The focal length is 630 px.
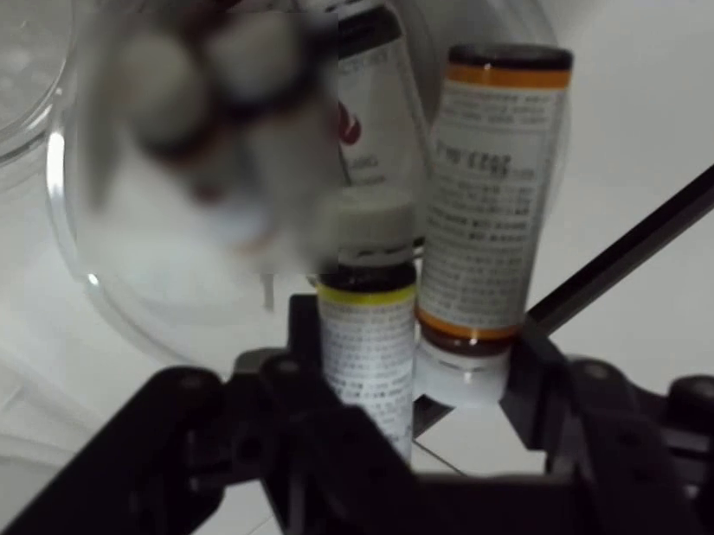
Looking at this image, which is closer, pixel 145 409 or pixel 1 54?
pixel 145 409

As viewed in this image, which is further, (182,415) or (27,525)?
(182,415)

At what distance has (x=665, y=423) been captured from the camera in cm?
12.2

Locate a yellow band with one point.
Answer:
[369,296]

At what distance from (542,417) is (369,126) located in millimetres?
83

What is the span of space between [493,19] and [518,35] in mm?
11

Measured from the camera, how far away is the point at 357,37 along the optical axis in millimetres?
160

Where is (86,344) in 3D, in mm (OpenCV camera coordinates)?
(-104, 30, 235)

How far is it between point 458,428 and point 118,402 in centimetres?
16.0

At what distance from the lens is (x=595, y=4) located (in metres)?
0.215

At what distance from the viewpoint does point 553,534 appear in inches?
3.51

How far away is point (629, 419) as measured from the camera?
0.353 ft

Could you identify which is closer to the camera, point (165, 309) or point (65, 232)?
point (65, 232)

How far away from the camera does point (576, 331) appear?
0.964 feet

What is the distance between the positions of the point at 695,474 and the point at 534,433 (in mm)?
30

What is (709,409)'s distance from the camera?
0.394 feet

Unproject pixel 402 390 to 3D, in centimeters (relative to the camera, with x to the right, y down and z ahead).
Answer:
(1.2, 3.2, 16.8)

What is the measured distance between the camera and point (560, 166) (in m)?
0.242
